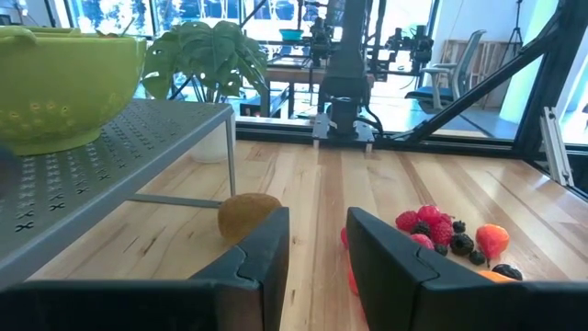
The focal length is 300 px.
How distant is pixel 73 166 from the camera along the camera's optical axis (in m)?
0.180

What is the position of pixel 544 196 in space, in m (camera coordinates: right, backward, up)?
(0.382, -0.452, -0.043)

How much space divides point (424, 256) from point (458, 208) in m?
0.398

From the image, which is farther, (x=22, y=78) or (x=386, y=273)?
(x=22, y=78)

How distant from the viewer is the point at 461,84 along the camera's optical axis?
8.923 ft

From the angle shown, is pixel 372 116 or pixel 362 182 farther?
pixel 372 116

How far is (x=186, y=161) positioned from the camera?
0.526 m

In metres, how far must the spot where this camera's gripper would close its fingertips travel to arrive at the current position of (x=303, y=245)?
0.228

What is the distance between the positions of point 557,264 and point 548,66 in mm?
392

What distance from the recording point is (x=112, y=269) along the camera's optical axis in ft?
0.930

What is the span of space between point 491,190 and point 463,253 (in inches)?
7.80

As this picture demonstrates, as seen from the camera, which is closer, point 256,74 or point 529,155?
point 256,74

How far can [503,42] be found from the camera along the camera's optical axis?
3744 millimetres

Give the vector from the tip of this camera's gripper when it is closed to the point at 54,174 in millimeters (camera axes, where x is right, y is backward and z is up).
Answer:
(-149, -60, 16)

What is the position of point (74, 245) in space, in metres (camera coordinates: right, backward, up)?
(-0.235, -0.313, -0.081)

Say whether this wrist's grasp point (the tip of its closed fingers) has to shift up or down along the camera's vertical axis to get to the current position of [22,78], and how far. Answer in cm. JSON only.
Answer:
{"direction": "up", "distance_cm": 6.5}

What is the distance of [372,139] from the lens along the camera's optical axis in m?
0.599

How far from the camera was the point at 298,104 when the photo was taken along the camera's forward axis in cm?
328.2

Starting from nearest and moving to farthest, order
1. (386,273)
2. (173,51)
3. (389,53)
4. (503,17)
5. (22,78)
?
(386,273) < (22,78) < (173,51) < (389,53) < (503,17)

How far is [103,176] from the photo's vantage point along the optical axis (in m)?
0.168

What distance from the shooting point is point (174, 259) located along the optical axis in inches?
11.81

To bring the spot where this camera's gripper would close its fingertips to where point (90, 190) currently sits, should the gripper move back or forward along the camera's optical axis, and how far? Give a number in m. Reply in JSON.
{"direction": "forward", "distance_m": 0.044}

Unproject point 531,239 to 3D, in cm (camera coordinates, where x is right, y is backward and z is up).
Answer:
(28.2, -35.2, -8.5)

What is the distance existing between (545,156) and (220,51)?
2.042ft

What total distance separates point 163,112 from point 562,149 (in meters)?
0.641

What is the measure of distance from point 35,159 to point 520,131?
726mm

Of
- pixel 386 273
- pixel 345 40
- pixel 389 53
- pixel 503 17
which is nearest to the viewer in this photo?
pixel 386 273
